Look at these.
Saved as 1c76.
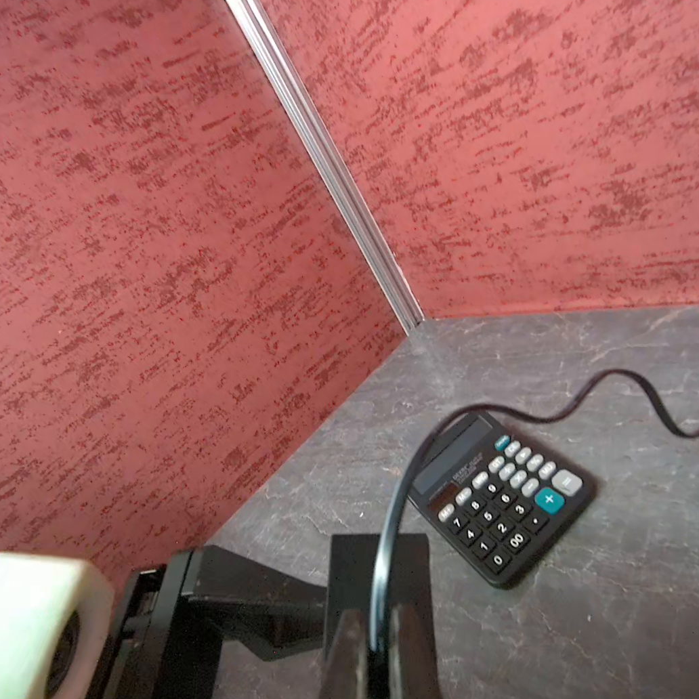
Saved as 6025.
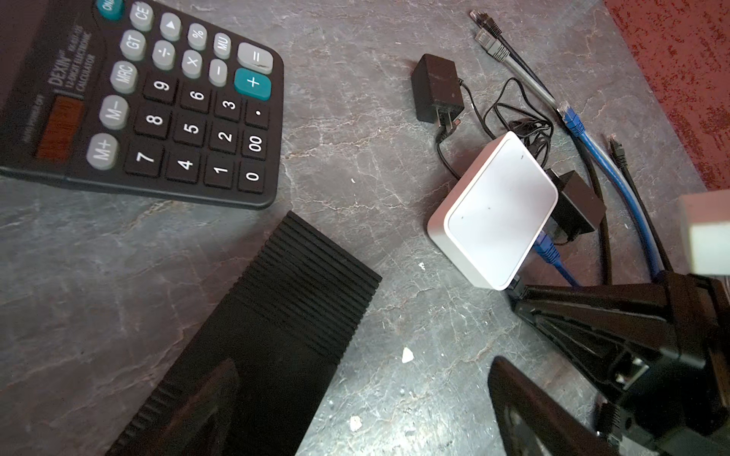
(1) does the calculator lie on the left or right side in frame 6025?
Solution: left
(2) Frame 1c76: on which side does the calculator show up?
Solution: right
